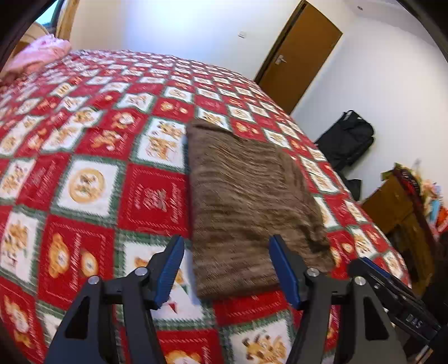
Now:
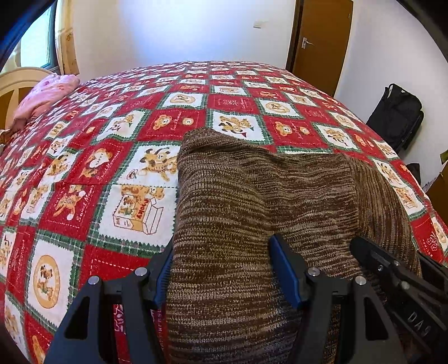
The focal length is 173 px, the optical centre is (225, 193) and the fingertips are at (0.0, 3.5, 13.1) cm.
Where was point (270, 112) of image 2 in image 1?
[234, 115]
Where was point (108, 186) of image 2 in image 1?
[139, 136]
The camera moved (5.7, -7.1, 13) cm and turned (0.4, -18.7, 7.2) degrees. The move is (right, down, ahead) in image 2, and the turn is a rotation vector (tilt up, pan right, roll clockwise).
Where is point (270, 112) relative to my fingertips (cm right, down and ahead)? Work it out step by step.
In image 1: (234, 115)
Lens distortion: too large to triangulate
Estimated depth ≈ 29.0 cm
Right of the camera ≈ 8.3 cm
Down from the camera ≈ -15.2 cm
Offset = (right, down, depth) − fingertips = (8.3, -15.2, 29.0) − (0.0, 3.5, 13.1) = (8.3, -18.7, 15.9) cm
Is that point where the fingertips would close? no
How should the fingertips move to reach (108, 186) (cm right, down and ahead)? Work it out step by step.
In image 1: (139, 136)
Lens distortion: noticeable, but triangulation still works here
Corrected for the turn = (139, 136) rotated by (-0.4, 18.7, -7.2) degrees = (196, 150)
Disparity in x = 196 − 108 = 88 px
Pixels from centre = 196 − 225 = -29 px
Depth = (focal length × move right − pixels from centre × move ahead) ÷ disparity = (173 × 5.7 − (-29) × 13) ÷ 88 = (986.1 − (-377)) ÷ 88 = 1363.1 ÷ 88 = 15.5 cm
Right of the camera ≈ -12.6 cm
Down from the camera ≈ -0.7 cm
Offset = (right, down, depth) − fingertips = (-12.6, -0.7, 15.5) − (0.0, 3.5, 13.1) = (-12.6, -4.2, 2.4) cm
Is that point where the fingertips would close? no
